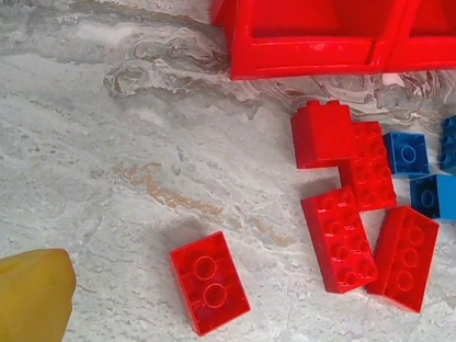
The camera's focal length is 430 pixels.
Turn this picture upside down. Is the red plastic brick at (213, 295) then on the left or right of the red lego at (408, 232)? Right.
Pick the item nearer the photo's right edge: the red lego at (408, 232) or the red plastic brick at (213, 295)? The red lego.
